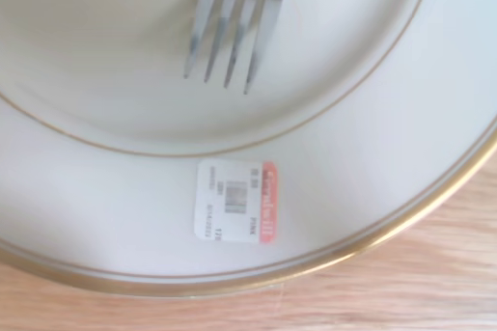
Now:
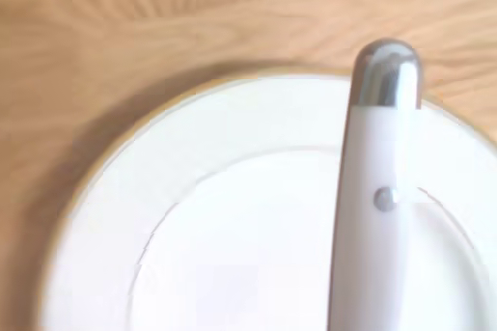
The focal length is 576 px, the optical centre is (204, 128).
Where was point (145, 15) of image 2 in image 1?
out of view
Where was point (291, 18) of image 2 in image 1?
out of view
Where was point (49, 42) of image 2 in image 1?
out of view
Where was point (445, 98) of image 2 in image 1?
out of view
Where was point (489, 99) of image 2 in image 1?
out of view
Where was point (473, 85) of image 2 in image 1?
out of view
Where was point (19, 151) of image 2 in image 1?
out of view
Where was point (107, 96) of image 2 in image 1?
out of view
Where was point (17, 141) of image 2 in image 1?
out of view
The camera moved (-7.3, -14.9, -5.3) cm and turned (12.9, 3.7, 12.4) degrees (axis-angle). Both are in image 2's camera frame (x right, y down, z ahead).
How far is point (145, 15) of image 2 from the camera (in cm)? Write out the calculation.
Same point in image 1: out of view, so can't triangulate
Estimated depth: about 30.9 cm
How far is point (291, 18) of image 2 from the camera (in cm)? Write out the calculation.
Same point in image 1: out of view, so can't triangulate
Estimated depth: about 31.2 cm
